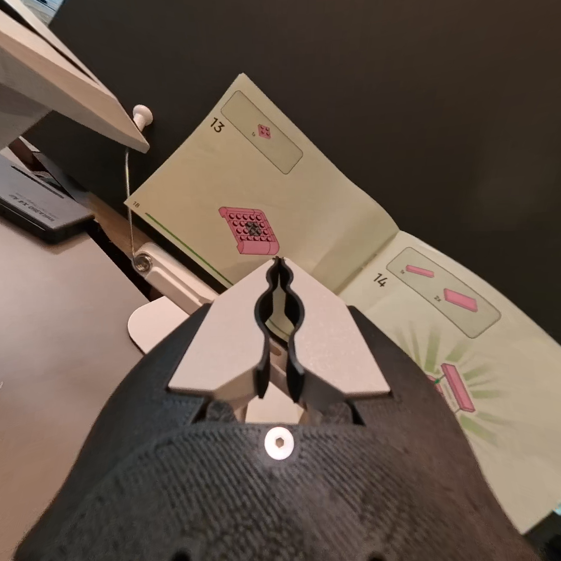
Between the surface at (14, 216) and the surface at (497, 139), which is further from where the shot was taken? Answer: The surface at (14, 216).
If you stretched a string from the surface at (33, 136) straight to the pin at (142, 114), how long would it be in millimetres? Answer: 78 mm.
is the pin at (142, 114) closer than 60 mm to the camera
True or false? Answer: False.
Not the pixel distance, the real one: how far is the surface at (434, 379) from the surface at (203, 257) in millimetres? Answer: 155 mm.
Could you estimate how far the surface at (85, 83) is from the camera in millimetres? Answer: 106 mm.
